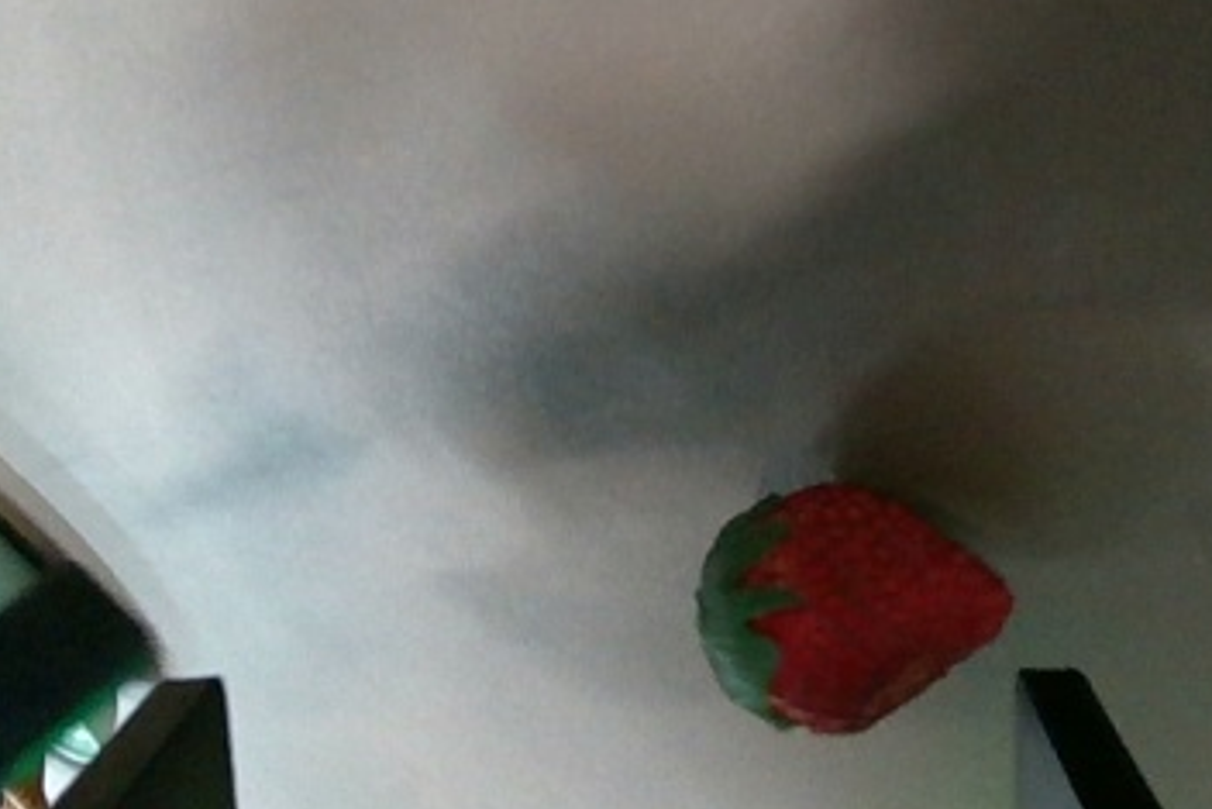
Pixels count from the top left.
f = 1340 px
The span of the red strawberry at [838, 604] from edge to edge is 3.4 cm.
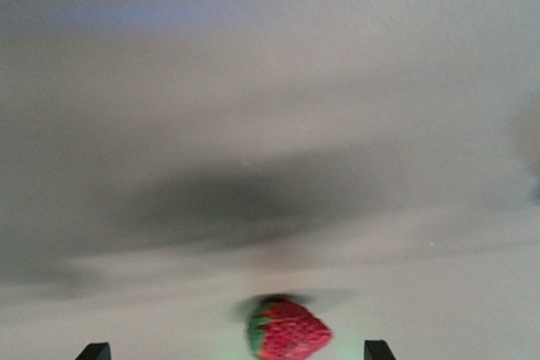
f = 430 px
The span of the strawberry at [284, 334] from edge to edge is 3.2 cm.
